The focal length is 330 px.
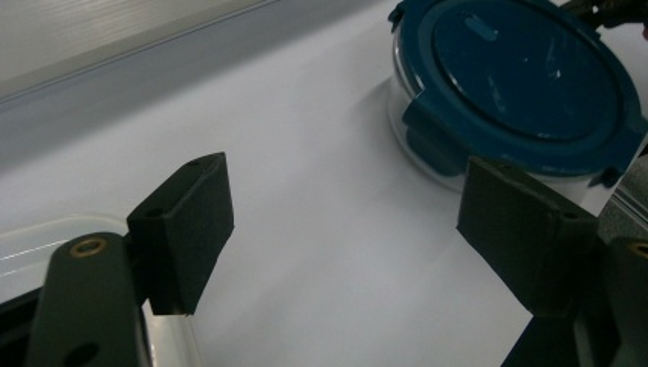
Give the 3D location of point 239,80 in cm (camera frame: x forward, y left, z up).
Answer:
(23.6, 6.1, 7.4)

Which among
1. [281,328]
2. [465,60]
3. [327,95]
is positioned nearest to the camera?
[281,328]

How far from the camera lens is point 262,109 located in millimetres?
229

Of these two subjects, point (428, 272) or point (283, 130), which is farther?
point (283, 130)

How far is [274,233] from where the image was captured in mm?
190

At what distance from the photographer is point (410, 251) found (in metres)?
0.20

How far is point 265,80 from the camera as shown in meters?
0.24

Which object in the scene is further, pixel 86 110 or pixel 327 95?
pixel 327 95

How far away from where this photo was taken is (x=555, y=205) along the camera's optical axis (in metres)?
0.08

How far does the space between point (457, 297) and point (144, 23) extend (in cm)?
27.0

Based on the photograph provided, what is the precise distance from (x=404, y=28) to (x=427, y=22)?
0.02m

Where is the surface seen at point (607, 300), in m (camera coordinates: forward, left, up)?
(0.065, -0.056, -0.023)

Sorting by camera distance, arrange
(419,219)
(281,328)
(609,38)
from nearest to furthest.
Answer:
1. (281,328)
2. (419,219)
3. (609,38)

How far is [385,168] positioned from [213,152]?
0.11 meters

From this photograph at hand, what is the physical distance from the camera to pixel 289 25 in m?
0.27

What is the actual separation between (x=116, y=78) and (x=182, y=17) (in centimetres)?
6.4

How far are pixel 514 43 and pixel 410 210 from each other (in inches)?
4.74

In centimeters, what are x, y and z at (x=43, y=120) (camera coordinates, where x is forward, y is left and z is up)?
(19.3, 16.5, 3.7)

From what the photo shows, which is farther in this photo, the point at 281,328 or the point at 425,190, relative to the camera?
the point at 425,190

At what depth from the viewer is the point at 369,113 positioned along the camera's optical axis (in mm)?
246

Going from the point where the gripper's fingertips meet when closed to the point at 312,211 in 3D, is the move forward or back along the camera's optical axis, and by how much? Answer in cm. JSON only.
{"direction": "forward", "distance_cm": 9.3}

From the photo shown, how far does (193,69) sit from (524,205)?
223mm

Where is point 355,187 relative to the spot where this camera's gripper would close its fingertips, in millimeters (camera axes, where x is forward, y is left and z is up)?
(107, -15, -7)

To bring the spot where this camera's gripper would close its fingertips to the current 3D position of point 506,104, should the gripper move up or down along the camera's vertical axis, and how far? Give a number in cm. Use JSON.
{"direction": "up", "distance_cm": 3.8}

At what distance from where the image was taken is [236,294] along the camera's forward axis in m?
0.17

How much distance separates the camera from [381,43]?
285 millimetres

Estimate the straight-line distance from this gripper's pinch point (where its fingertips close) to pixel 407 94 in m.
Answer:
0.09
